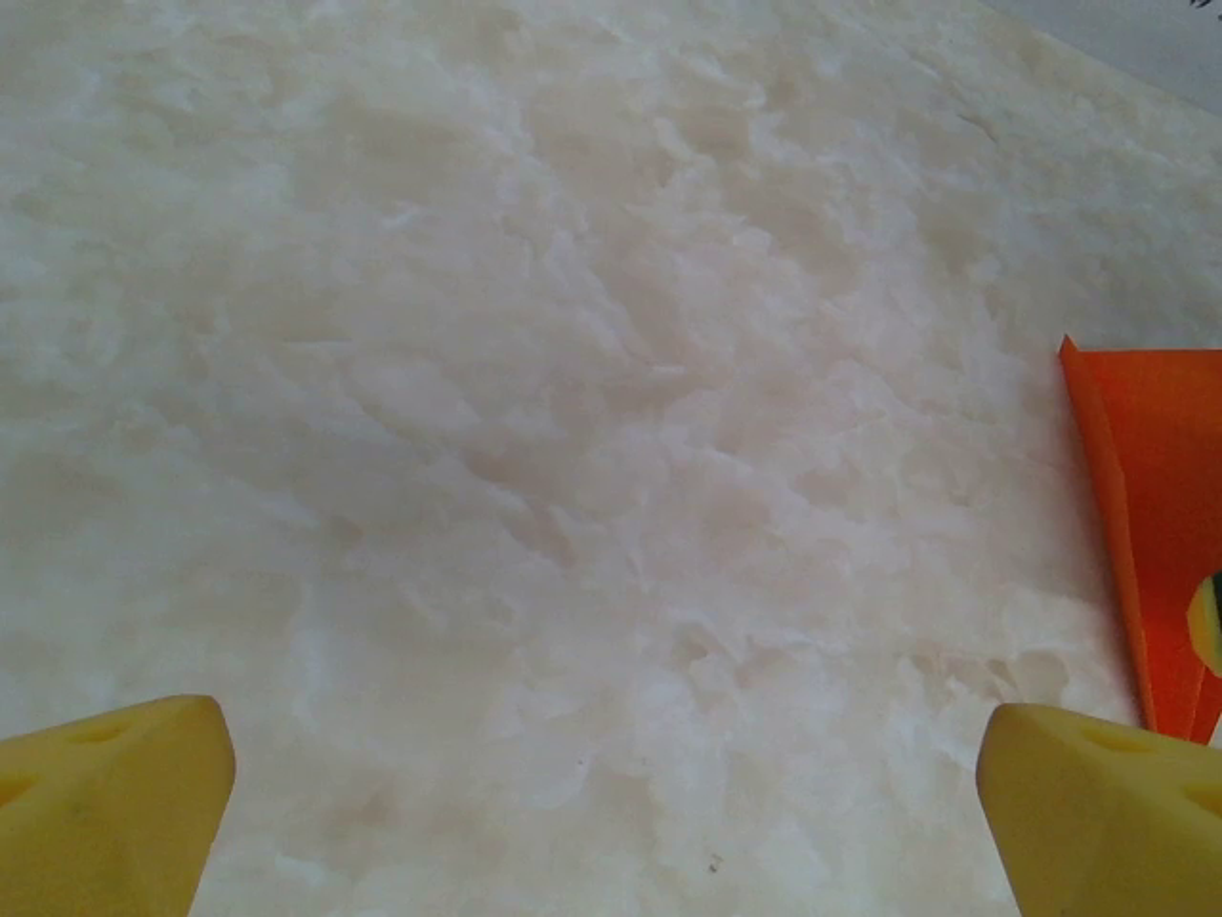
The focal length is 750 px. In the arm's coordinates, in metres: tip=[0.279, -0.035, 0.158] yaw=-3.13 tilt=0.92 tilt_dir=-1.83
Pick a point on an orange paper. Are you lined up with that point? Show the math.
Orange paper: at (1148, 405)
Where the gripper would land if lowered vertically: (438, 771)
Offset right in the picture ~ 0.313 m
Offset up in the picture ~ 0.164 m
Picture right, in the arm's axes = (cos(yaw), sin(yaw)) = (cos(-3.13), sin(-3.13)) = (-1.000, -0.012)
Picture up, in the arm's axes = (-sin(yaw), cos(yaw)) = (0.012, -1.000)
Move = offset right * picture right + offset up * picture up = 0.313 * (-1.000, -0.012) + 0.164 * (0.012, -1.000) = (-0.311, -0.168) m
New position = tip + move = (0.279, -0.035) + (-0.311, -0.168) = (-0.032, -0.203) m
Distance to move = sqrt((-0.311)**2 + (-0.168)**2) = 0.353 m
Lined up (within 0.02 m)? 0.353 >= 0.02, so no
